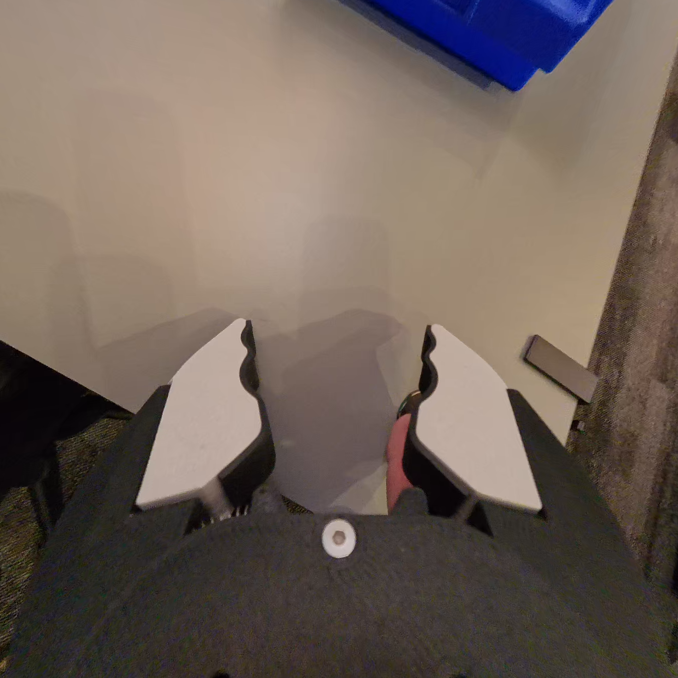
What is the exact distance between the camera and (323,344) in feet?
0.486

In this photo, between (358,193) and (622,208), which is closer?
(358,193)

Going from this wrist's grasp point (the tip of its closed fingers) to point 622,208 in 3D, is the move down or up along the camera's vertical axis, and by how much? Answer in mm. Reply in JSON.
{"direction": "up", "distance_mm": 86}

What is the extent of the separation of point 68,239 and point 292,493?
0.162 metres

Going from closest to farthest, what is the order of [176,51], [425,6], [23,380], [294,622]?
[294,622], [176,51], [425,6], [23,380]

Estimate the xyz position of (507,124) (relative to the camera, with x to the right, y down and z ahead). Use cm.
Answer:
(12.1, -15.3, 20.3)

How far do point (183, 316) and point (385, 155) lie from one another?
15.5 centimetres

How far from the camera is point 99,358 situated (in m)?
0.129

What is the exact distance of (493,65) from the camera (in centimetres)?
20.4

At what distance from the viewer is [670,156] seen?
4.199 feet

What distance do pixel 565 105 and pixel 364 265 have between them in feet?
0.711

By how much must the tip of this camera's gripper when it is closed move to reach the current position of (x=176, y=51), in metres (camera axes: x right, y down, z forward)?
(-0.097, -0.165, 0.026)

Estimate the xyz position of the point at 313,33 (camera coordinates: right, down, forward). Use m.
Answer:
(-0.017, -0.206, 0.192)

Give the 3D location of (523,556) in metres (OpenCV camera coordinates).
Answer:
(0.033, 0.039, 0.051)

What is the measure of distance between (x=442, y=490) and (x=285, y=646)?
0.142ft

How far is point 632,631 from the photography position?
4.4 cm

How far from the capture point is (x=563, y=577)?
0.161 feet

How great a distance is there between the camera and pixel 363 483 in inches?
5.37

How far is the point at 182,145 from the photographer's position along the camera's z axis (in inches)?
6.24

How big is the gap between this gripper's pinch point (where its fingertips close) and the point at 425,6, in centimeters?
22.9

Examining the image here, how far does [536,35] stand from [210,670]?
0.983 feet

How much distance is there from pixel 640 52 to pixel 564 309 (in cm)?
27.0

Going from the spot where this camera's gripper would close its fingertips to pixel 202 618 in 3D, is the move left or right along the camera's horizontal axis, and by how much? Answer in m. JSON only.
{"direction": "left", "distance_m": 0.020}

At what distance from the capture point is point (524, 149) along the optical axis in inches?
7.90

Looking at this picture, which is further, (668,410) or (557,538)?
(668,410)

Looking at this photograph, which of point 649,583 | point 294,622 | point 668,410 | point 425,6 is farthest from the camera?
point 668,410

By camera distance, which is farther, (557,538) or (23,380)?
(23,380)
